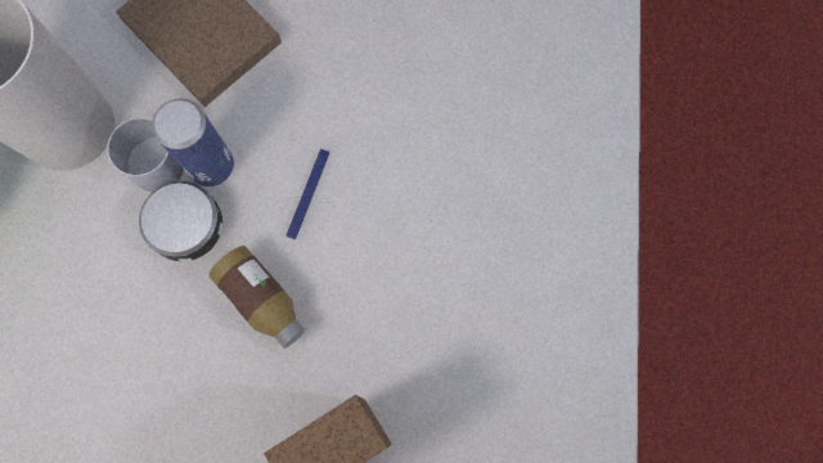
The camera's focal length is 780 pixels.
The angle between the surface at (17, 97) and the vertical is 0°.
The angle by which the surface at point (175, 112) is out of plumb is 90°.
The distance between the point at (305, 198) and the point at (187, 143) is 16.1 cm.
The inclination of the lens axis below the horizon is 76°.
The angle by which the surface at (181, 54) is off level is 0°.
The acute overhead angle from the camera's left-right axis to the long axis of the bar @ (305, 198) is 71°.
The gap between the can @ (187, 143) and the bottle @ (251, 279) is 8.6 cm.
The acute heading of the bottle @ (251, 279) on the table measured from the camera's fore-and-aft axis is 42°.
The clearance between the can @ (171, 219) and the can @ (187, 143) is 0.6 cm.
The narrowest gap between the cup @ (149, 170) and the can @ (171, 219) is 0.5 cm.
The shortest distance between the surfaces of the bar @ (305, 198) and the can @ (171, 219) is 7.3 cm.
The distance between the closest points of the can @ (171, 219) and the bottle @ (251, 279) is 3.0 cm.
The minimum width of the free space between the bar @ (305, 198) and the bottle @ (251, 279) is 4.3 cm.
